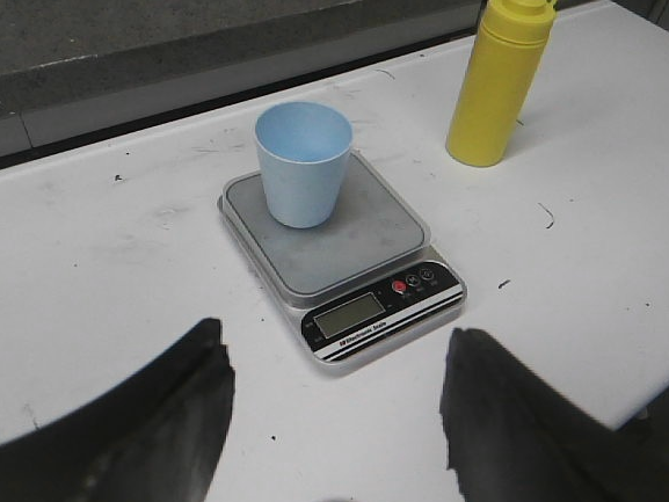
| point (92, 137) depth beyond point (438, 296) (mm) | 127 |
